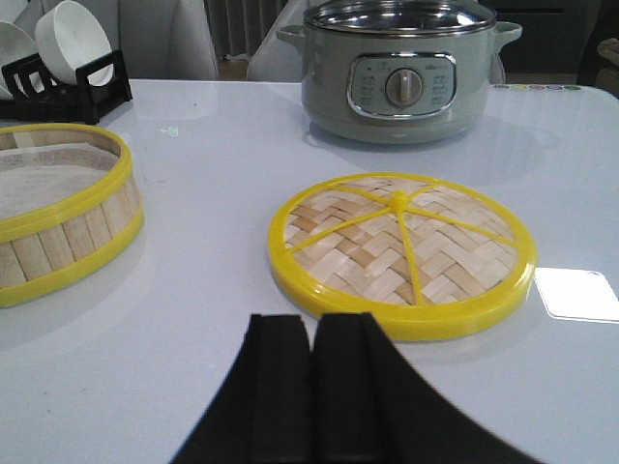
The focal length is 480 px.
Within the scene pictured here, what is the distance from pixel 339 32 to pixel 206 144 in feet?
0.733

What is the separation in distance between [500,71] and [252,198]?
56.0 centimetres

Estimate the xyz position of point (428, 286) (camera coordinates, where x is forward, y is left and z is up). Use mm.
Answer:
(336, -86, -46)

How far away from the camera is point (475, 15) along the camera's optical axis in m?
0.593

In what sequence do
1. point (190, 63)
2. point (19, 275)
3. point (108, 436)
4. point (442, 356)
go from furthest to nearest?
point (190, 63) > point (19, 275) > point (442, 356) > point (108, 436)

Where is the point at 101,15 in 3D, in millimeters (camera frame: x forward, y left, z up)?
(1005, 429, 429)

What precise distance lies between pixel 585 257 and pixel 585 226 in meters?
0.052

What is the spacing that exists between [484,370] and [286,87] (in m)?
0.631

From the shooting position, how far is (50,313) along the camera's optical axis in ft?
1.175

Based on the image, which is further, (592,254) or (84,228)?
(592,254)

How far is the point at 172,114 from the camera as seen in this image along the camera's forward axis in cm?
72.0

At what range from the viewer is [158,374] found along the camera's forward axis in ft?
1.010

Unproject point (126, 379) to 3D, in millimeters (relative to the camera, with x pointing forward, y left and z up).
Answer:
(305, 115, -101)

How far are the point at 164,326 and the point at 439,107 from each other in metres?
0.387

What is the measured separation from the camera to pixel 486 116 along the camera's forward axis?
0.689 meters

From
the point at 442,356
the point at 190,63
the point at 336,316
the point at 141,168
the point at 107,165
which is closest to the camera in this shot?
the point at 336,316

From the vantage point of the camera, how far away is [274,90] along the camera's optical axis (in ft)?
2.663

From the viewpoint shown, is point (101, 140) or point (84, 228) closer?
point (84, 228)

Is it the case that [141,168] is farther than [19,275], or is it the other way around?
[141,168]

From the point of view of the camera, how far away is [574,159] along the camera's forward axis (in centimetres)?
56.8

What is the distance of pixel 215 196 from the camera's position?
1.658ft

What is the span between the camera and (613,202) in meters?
0.482

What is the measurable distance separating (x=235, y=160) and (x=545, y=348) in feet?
1.287
